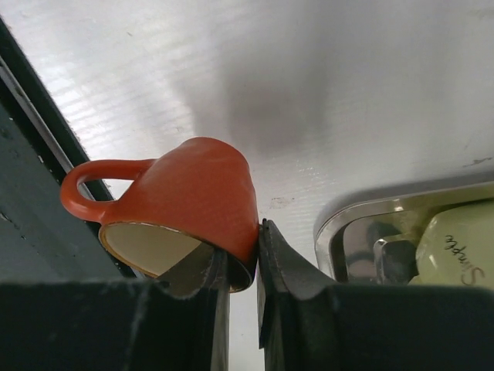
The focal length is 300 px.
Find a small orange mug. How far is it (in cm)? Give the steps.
Position in the image: (189, 197)
Edge pixels: (61, 187), (258, 220)
Size in the image = sqrt((258 - 61)^2 + (220 - 187)^2) = 200 px
Actual size: about 7.5 cm
Distance from the camera = focal length * actual size / size in the image = 300 * 7.5 / 200 = 11.2 cm
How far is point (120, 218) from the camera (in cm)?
10.0
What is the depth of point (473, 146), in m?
0.17
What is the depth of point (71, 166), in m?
0.21
